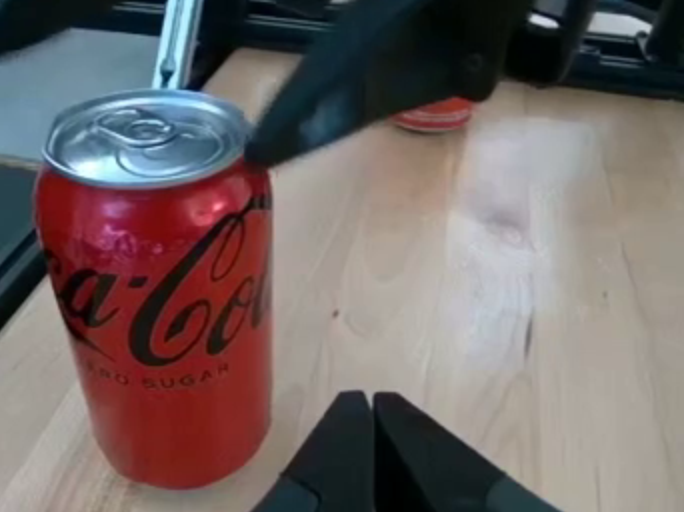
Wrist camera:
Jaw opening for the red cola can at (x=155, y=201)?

Around 57 mm, I'd say.

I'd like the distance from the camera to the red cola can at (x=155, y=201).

Depth: 153 mm.

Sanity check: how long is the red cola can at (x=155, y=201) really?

I'd say 123 mm.

